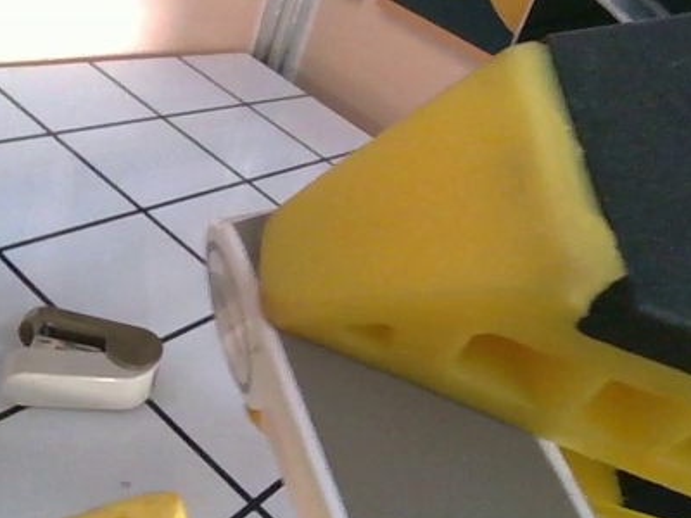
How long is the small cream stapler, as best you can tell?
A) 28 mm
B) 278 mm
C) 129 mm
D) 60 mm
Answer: D
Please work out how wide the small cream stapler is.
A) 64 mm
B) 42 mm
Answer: B
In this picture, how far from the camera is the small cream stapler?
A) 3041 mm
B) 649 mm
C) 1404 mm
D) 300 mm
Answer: D
